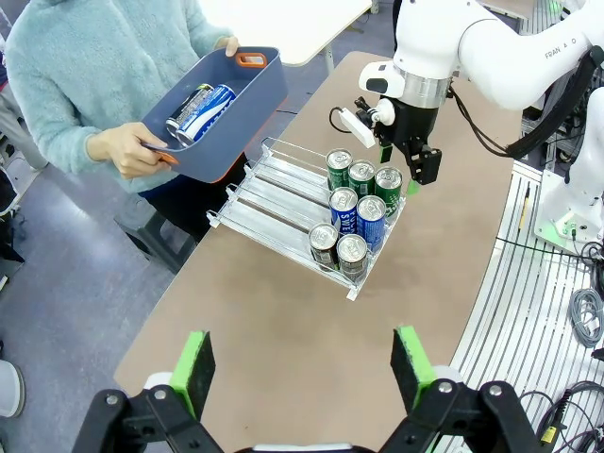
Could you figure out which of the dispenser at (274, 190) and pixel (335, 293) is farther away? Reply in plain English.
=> In this photo, of the dispenser at (274, 190) and pixel (335, 293), the more distant one is the dispenser at (274, 190).
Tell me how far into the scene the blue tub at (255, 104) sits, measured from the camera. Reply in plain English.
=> In this image, the depth of the blue tub at (255, 104) is roughly 62.2 cm.
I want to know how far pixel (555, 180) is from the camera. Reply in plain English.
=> Along the camera's viewing axis, pixel (555, 180) is 82.6 cm out.
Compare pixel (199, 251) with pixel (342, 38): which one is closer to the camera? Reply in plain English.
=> For pixel (199, 251) versus pixel (342, 38), closer to the camera is pixel (199, 251).
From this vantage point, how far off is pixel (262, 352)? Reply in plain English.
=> From the viewpoint of this photo, pixel (262, 352) is 62.9 cm away.
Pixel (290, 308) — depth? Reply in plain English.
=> Looking through the camera, pixel (290, 308) is about 66.3 cm away.
